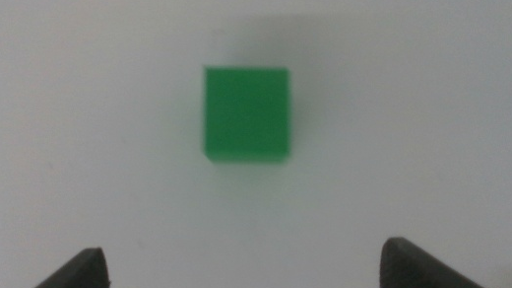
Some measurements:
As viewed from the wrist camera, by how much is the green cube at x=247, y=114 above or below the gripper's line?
0.1 in up

